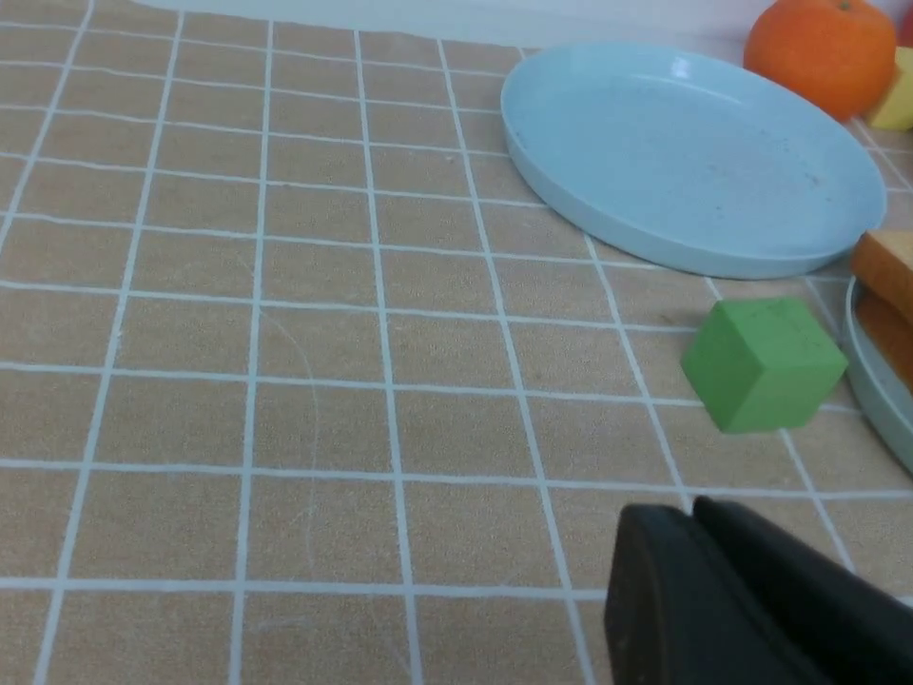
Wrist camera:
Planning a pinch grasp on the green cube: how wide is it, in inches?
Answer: 1.9 in.
